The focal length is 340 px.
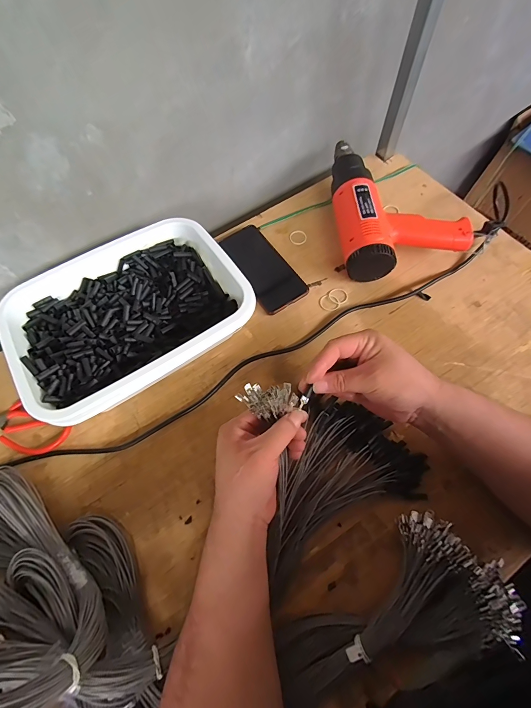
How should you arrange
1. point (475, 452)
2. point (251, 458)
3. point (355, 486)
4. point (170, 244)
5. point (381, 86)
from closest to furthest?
point (251, 458) < point (475, 452) < point (355, 486) < point (170, 244) < point (381, 86)

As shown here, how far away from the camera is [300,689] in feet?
1.08

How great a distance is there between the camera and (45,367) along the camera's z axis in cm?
40.4

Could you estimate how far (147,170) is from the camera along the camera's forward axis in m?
0.49

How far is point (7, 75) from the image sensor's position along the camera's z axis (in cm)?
34.4

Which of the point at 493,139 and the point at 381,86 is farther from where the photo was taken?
the point at 493,139

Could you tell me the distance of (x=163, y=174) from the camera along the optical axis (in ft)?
1.66

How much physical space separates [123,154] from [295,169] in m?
0.34

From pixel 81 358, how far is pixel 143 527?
0.21 metres

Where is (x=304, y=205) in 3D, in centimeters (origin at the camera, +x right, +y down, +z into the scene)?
(7.2, -27.1, 61.5)

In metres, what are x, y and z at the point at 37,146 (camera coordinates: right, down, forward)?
(-0.272, -0.248, 0.403)

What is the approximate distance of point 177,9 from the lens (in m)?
0.38

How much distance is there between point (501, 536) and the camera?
0.38m

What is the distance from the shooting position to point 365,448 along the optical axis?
0.41m

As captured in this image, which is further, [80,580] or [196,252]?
[196,252]

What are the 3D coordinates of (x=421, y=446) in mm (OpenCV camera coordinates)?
(192, 114, 415)

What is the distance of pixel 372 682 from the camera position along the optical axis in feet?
1.09

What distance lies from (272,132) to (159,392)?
1.554ft

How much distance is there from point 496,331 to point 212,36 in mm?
542

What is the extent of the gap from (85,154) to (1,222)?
0.14m

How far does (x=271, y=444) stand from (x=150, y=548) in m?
0.20

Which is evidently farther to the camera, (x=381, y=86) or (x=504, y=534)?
(x=381, y=86)

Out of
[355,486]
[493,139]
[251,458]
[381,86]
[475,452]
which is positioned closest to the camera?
[251,458]
